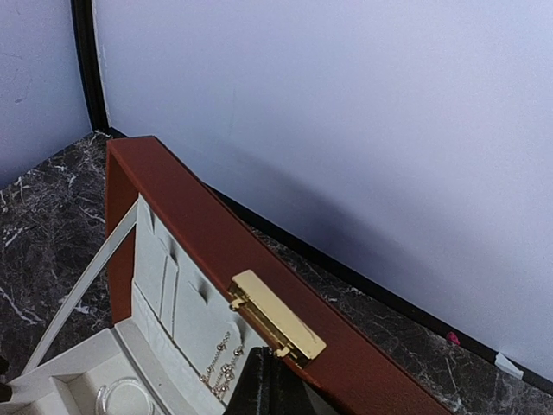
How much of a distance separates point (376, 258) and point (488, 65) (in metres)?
0.251

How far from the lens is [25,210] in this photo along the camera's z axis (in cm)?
35.0

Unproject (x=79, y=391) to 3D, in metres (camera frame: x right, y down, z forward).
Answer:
(-0.182, 0.177, 0.208)

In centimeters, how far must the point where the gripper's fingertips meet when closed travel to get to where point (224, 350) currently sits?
5.0

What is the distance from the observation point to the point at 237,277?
89mm

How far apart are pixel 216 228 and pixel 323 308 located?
5.0cm

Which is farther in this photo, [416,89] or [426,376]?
[426,376]

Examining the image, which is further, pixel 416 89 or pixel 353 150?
pixel 353 150

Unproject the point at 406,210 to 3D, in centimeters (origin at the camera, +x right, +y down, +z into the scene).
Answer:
(14.4, 0.2, 28.6)

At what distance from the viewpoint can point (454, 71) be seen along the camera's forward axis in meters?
0.188

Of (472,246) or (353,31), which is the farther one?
(472,246)

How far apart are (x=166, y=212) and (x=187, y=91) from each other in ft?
1.025

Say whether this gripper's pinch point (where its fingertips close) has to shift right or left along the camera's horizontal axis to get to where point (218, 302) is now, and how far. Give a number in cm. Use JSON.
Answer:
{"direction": "left", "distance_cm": 2.3}

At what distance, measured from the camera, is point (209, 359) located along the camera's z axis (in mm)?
146

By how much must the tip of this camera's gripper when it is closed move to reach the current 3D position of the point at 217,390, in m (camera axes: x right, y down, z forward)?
(-0.030, 0.055, 0.056)

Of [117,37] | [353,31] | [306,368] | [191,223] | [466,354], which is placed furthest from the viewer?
[117,37]

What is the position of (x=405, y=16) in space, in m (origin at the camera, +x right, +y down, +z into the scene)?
(0.110, -0.153, 0.186)

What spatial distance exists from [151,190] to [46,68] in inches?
19.98

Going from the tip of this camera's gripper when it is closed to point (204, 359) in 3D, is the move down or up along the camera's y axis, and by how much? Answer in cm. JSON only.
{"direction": "down", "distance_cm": 3.3}

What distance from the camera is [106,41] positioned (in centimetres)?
41.2

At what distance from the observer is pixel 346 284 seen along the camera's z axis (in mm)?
350

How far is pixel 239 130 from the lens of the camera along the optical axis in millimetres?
358

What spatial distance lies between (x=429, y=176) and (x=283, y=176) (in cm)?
17.3

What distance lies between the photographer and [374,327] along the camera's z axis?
0.312m

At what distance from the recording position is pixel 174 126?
1.405 feet

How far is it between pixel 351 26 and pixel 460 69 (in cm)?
10.0

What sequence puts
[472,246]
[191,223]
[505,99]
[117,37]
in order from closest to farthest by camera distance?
[191,223], [505,99], [472,246], [117,37]
